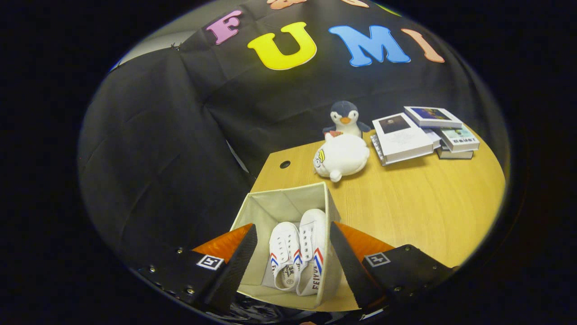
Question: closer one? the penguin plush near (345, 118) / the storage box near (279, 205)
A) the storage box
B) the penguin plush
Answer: A

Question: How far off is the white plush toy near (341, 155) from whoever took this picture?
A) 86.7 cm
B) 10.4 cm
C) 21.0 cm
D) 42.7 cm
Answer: D

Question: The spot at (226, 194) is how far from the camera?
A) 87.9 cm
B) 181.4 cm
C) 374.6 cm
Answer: A

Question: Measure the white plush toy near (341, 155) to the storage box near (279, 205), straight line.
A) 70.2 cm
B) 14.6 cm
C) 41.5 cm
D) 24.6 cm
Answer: D

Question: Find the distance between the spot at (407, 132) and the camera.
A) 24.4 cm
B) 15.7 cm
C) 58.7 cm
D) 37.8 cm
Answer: D

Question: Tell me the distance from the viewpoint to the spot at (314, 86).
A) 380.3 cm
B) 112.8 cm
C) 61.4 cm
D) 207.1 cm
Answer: C

